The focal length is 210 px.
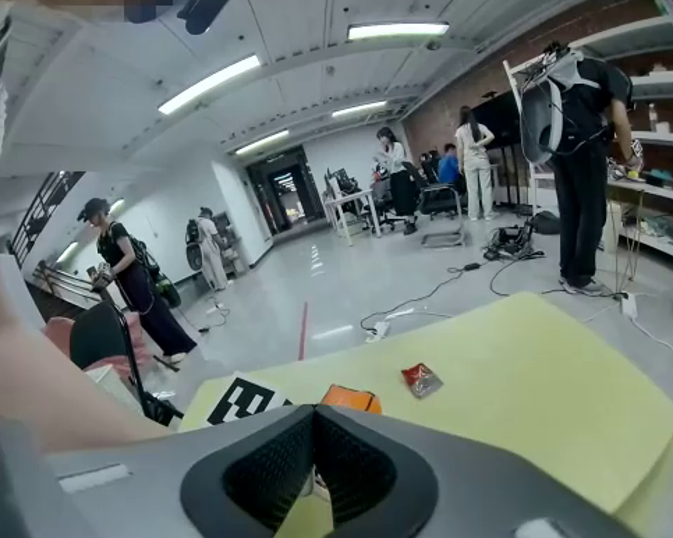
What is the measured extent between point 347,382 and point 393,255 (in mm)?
2096

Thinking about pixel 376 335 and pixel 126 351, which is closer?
pixel 126 351

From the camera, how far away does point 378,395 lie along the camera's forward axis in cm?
35.9

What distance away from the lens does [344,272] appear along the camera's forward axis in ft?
7.651

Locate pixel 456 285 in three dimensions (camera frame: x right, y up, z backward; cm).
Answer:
(86.6, -9.7, -143.4)

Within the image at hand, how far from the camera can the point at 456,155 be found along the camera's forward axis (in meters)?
3.122

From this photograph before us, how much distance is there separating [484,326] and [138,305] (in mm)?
2113

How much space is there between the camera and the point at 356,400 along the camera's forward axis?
28.4 centimetres

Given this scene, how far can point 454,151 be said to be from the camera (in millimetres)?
3159

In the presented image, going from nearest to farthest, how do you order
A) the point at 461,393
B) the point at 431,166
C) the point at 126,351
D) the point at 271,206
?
the point at 461,393 → the point at 126,351 → the point at 431,166 → the point at 271,206

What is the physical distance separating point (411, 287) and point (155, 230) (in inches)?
197.52

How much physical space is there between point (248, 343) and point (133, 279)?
3.542 ft

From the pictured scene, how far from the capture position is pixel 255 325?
1754 mm

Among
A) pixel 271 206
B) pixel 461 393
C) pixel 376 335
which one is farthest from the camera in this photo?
pixel 271 206

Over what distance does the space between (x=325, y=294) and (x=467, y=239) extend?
170.9cm

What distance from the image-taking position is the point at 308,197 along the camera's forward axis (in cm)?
512.0

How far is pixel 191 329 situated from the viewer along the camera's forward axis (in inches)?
83.00

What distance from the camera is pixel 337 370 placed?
0.449 metres

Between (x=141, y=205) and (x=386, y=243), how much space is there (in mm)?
5004

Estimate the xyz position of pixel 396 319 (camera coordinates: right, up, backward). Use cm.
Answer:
(37.7, -31.0, -127.3)

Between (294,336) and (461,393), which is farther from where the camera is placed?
(294,336)

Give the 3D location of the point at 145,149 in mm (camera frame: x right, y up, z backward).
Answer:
(-3141, 2177, -2594)
